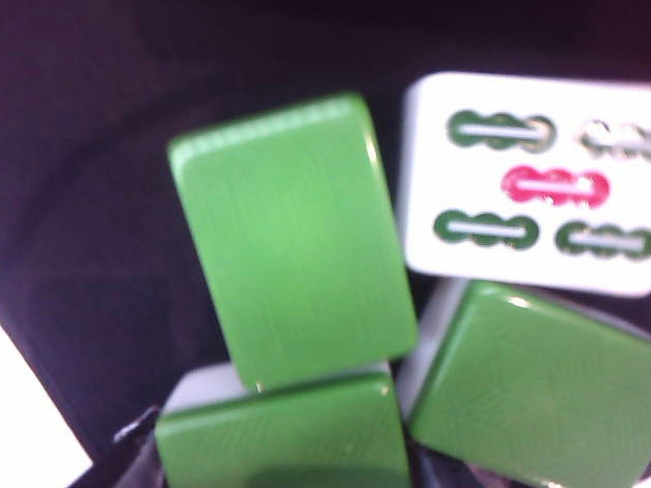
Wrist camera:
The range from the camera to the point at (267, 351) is 8.2 centimeters.
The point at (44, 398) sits 10.9 centimeters from the camera.
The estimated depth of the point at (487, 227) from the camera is 7.7 centimeters.
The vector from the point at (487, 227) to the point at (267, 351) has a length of 4.3 centimeters.
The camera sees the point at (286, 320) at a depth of 8.0 centimeters.
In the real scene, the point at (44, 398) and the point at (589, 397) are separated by 11.5 centimeters, point to point.
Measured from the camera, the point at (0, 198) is 9.9 centimeters away.
